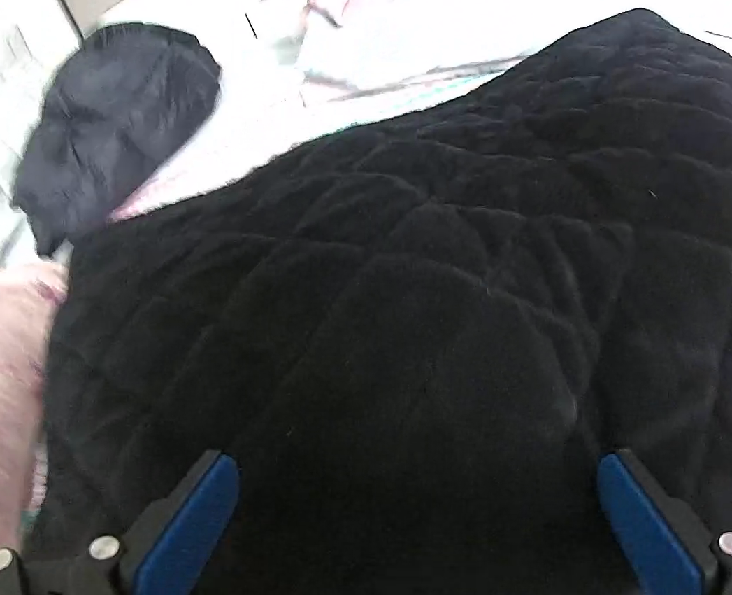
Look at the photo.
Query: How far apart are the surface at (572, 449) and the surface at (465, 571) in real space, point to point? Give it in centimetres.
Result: 4.2
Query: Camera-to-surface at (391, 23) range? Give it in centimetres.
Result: 38.4
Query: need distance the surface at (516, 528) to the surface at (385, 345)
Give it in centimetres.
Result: 6.4
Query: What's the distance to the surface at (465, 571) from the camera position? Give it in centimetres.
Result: 8.6
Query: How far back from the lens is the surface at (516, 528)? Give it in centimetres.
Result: 8.9
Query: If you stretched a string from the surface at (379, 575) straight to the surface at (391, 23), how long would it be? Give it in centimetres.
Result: 46.0
